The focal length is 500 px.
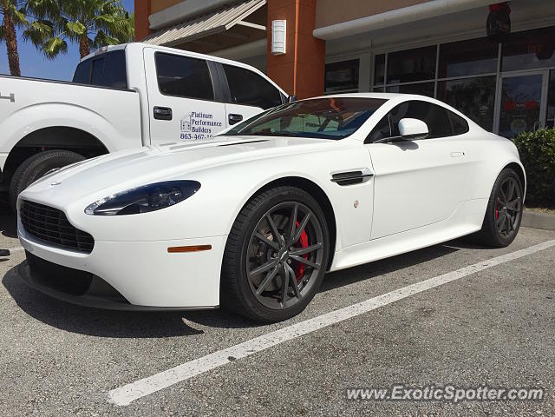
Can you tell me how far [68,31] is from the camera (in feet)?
70.1

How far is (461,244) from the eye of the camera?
15.9 ft

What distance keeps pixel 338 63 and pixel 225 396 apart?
12705 mm

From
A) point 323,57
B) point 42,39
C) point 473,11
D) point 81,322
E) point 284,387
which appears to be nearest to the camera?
point 284,387

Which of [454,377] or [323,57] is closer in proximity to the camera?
[454,377]

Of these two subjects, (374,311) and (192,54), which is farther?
(192,54)

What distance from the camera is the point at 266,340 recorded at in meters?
2.60

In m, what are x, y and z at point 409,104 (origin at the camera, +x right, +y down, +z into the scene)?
(1.06, -0.83, 3.97)

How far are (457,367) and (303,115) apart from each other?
7.46 feet

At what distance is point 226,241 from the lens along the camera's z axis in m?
2.56

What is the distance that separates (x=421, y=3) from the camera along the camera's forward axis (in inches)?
345

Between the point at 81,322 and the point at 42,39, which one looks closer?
the point at 81,322

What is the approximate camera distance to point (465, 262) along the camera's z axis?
419 centimetres

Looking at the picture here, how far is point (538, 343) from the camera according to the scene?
2.62m

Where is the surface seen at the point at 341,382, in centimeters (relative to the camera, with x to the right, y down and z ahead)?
(28, 77, 219)

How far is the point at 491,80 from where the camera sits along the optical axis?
34.7 feet

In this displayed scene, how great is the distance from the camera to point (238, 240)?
2.56 meters

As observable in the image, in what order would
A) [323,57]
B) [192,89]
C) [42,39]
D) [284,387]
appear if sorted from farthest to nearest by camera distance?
[42,39]
[323,57]
[192,89]
[284,387]

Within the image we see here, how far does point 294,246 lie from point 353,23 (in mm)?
8156

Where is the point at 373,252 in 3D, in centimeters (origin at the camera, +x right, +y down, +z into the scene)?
(65, 29, 334)

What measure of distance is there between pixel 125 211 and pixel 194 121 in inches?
130

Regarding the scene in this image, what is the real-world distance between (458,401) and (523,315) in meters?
1.21

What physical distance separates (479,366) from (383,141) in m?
1.70
